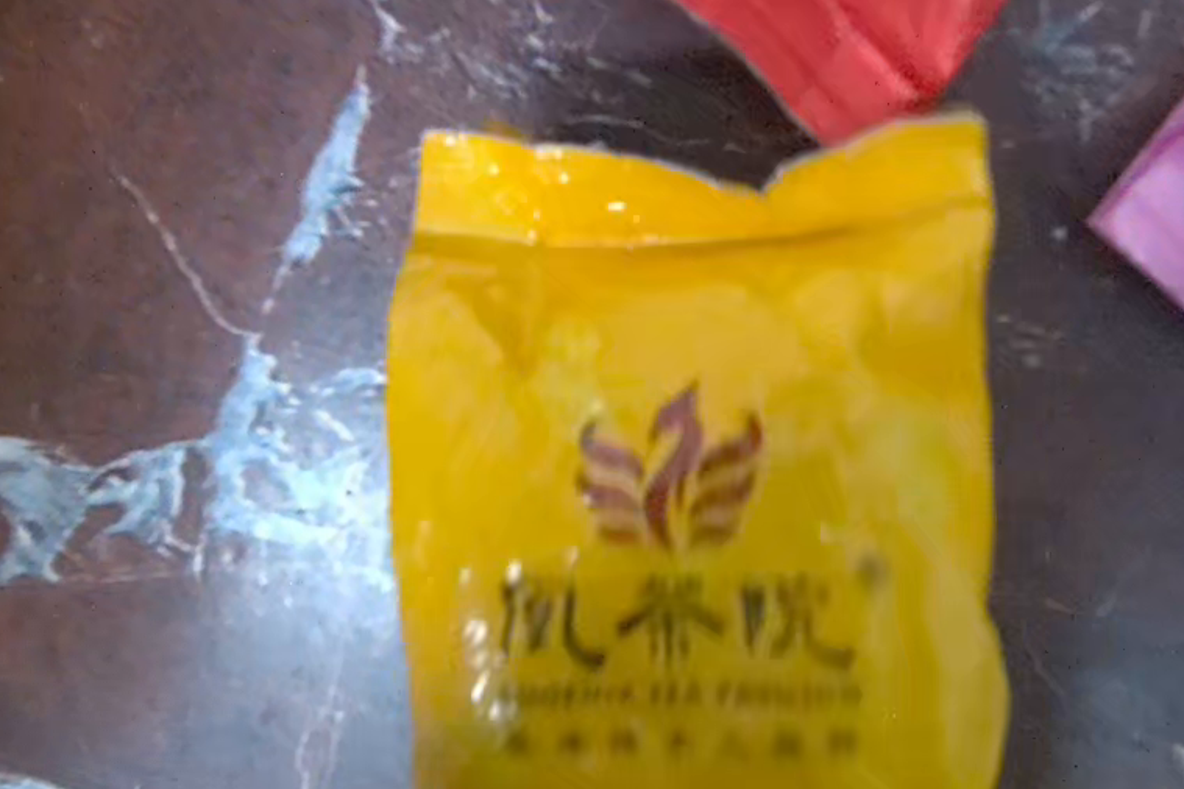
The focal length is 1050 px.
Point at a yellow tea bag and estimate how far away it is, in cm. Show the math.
Location: (690, 364)
Endpoints: (414, 697), (1003, 680)
Size in pixels = √((1003 - 414)² + (697 - 680)²) = 589 px
Real size ≈ 5.1 cm
Distance from the camera = focal length · real size / size in pixels = 1050 · 5.1 / 589 = 9.1 cm
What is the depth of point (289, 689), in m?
0.130
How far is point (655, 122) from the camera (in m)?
0.117
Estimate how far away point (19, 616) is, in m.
0.133
